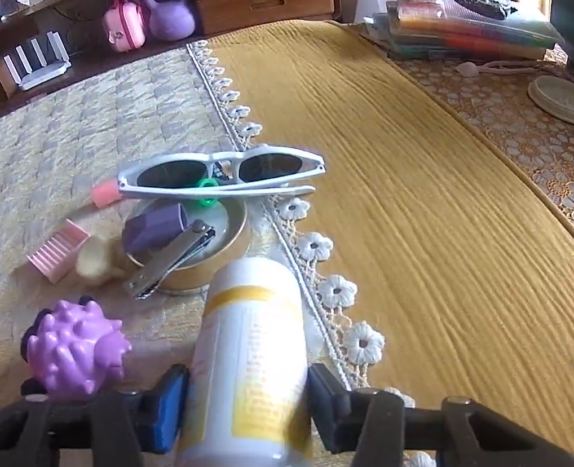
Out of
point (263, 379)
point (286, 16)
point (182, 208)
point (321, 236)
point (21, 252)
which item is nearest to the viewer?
point (263, 379)

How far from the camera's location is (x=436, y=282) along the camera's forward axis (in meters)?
0.219

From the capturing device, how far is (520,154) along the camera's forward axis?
0.965 feet

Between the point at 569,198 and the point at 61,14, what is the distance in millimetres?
1916

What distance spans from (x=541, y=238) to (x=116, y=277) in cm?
26.8

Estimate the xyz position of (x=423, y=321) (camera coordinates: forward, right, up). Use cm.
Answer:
(20.3, 7.0, -4.3)

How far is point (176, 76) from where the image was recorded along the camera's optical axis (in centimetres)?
43.8

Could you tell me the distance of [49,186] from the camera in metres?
0.327

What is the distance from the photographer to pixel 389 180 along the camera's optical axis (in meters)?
0.279

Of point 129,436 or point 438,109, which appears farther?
point 438,109

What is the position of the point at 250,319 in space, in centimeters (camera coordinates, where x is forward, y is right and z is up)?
(13.4, -1.2, -2.8)

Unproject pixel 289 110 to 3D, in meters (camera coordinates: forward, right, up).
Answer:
(0.355, 0.003, 0.107)

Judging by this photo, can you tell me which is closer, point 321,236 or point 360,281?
point 360,281

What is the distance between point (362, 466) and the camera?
0.061 m

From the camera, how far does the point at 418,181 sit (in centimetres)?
27.6

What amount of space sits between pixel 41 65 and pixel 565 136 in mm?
1838

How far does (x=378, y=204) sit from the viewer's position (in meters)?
0.265

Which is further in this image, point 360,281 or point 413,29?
point 413,29

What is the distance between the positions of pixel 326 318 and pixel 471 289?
82mm

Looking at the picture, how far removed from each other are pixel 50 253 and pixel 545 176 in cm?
36.8

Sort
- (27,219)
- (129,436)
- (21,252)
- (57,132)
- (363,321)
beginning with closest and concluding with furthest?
(129,436), (363,321), (21,252), (27,219), (57,132)

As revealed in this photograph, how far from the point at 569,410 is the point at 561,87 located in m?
0.345

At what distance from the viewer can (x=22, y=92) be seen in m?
1.409
